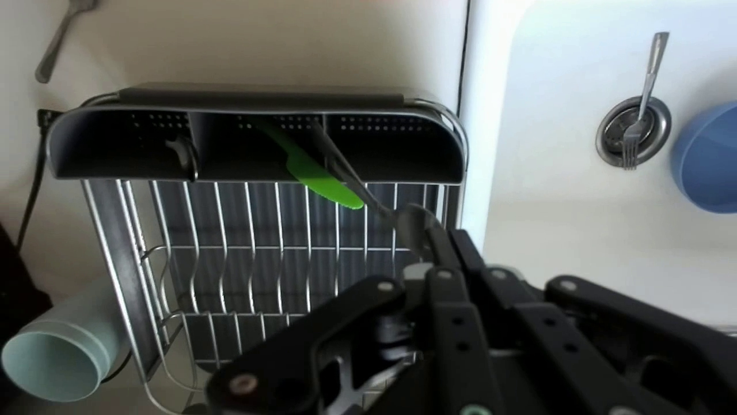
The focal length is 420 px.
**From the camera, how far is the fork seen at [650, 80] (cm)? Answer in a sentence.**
The fork seen at [650, 80] has a depth from the camera of 61.2cm.

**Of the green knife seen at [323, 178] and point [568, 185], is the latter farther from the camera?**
yes

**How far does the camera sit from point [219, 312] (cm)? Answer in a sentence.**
The z-distance from the camera to point [219, 312] is 49.7cm.

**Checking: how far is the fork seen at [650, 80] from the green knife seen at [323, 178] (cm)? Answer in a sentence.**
As the crow flies, the fork seen at [650, 80] to the green knife seen at [323, 178] is 55.6cm.

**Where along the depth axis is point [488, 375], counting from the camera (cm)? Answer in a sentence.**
Measured from the camera, point [488, 375] is 7.9cm away.

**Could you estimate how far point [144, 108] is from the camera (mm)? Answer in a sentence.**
The camera sees point [144, 108] at a depth of 285mm.

